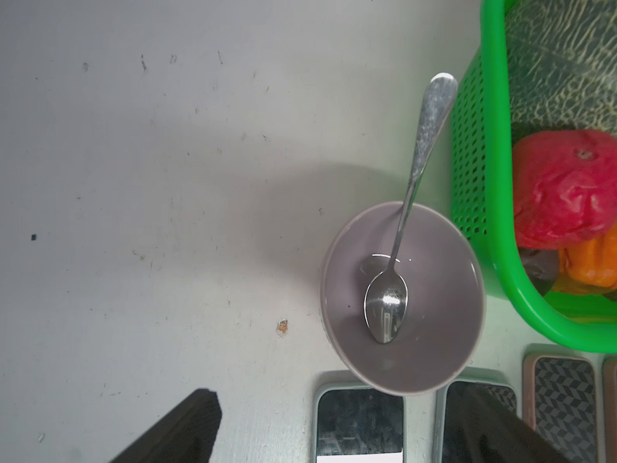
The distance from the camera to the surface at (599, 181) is 15.8 centimetres.
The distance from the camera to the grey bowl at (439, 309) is 19.2 centimetres.
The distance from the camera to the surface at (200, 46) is 24.2 centimetres.
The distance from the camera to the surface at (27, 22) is 21.9 centimetres.
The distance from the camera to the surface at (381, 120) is 25.7 centimetres.
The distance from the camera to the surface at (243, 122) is 23.8 centimetres.
